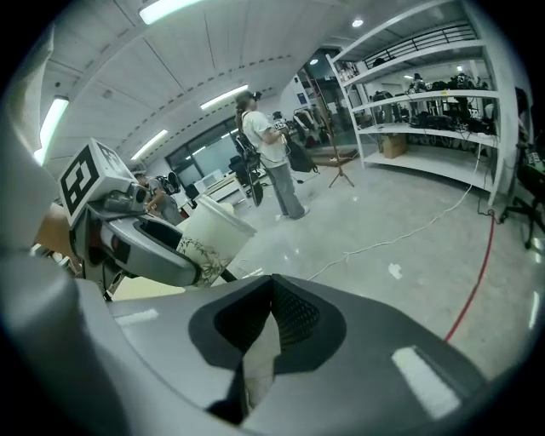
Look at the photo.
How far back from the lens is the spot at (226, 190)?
4.64 meters
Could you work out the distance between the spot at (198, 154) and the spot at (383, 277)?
5.66 meters
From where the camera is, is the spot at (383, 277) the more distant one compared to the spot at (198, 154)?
No
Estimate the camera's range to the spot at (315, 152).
3.52 meters
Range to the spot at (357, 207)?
1.27 meters
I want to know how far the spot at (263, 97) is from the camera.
3.67 meters
